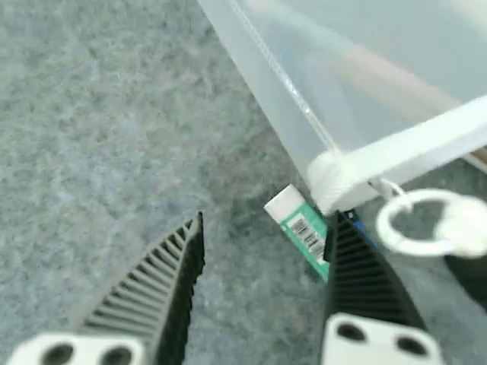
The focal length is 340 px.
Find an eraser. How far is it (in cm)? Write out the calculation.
Pixel: (297, 224)
Opposite edges: (293, 243), (323, 219)
Span in the image = √((323 − 293)² + (243 − 219)²) = 38 px
Actual span ≈ 2.0 cm
Depth = focal length × actual span / span in the image = 340 × 2.0 / 38 = 17.9 cm
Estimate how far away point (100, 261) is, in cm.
18.1
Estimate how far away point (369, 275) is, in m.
0.095
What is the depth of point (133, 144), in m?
0.193
